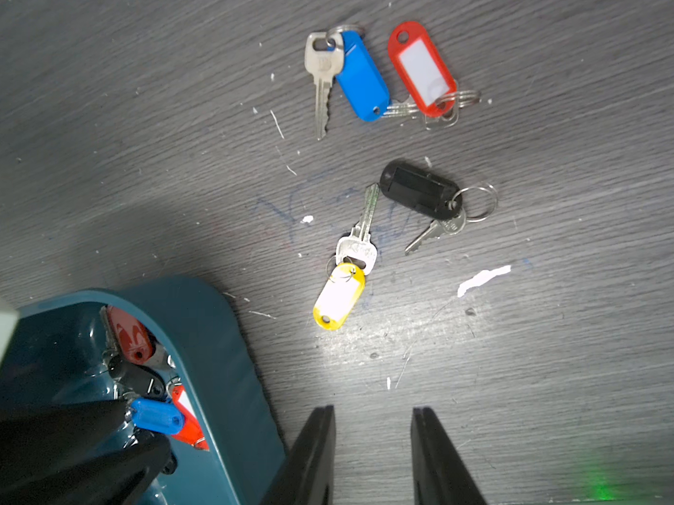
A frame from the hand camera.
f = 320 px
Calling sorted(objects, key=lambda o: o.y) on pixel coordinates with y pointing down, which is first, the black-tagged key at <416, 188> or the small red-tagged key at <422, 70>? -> the small red-tagged key
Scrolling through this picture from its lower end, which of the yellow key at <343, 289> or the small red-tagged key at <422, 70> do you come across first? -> the yellow key
